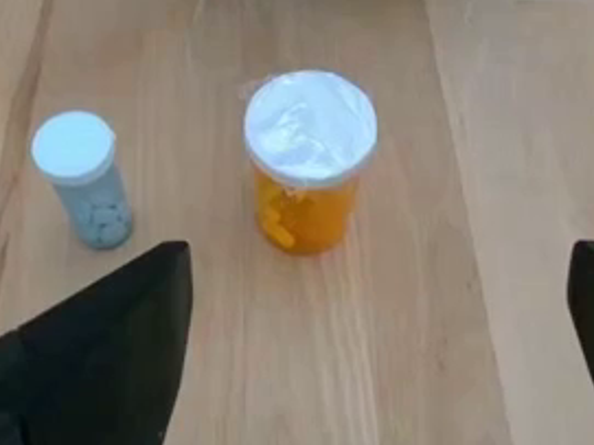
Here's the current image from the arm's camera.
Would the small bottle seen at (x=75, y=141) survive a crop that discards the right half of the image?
yes
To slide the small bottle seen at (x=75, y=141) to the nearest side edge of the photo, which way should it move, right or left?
left
